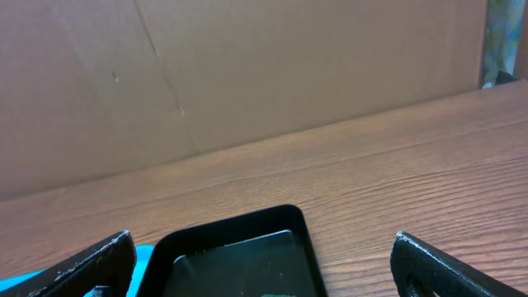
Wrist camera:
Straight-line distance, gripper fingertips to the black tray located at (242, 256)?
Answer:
It's 0.26 m.
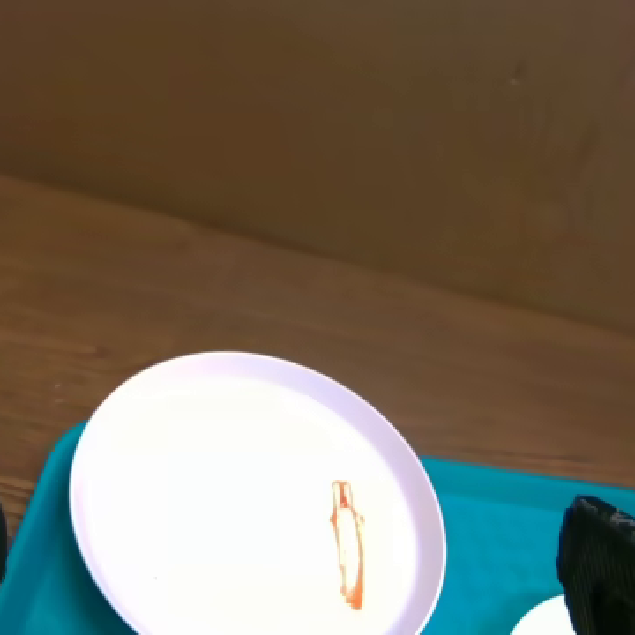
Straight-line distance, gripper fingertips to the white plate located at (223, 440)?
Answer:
It's 0.23 m.
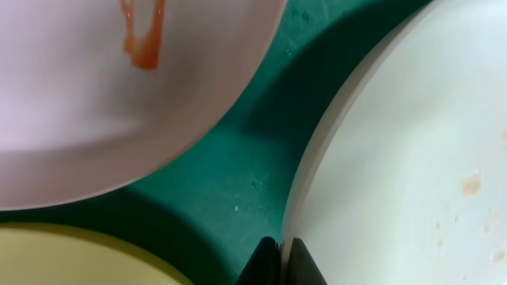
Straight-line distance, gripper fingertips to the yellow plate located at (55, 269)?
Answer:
It's 0.10 m.
